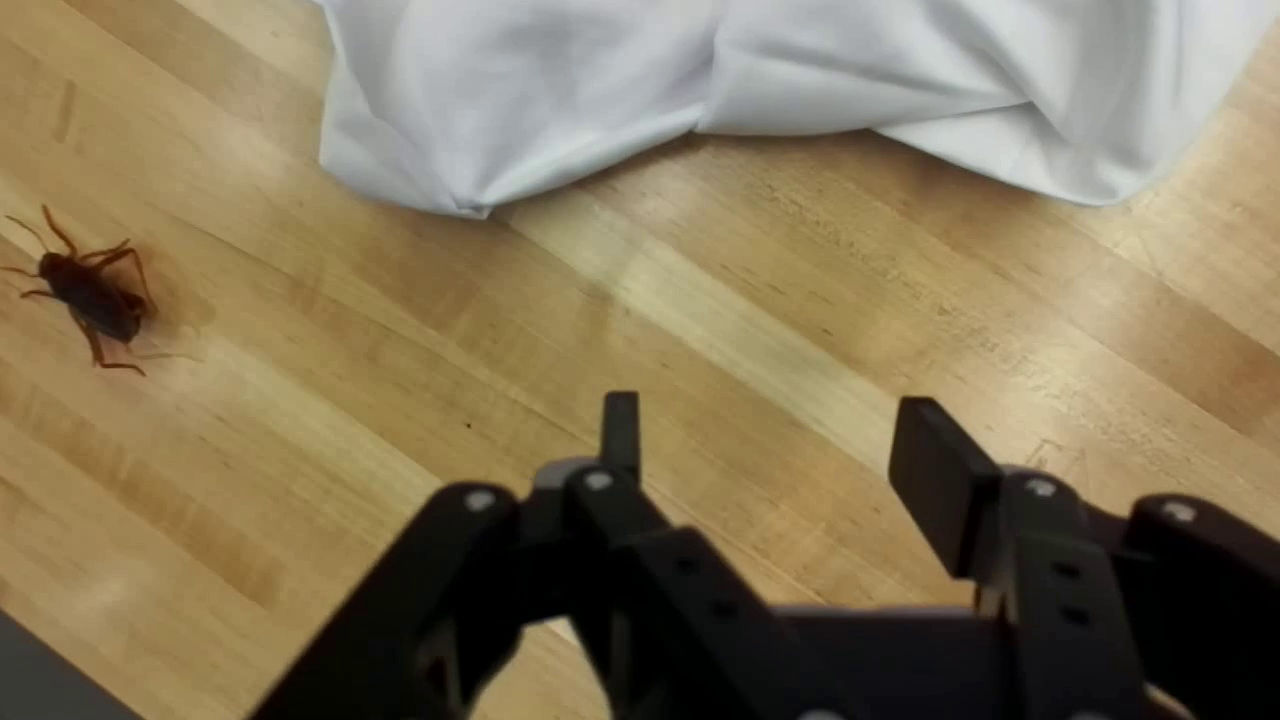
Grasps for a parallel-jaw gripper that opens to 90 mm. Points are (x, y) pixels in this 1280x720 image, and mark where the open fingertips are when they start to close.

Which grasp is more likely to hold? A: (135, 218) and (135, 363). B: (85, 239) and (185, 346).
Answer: A

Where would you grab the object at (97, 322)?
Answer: [[50, 310], [162, 250]]

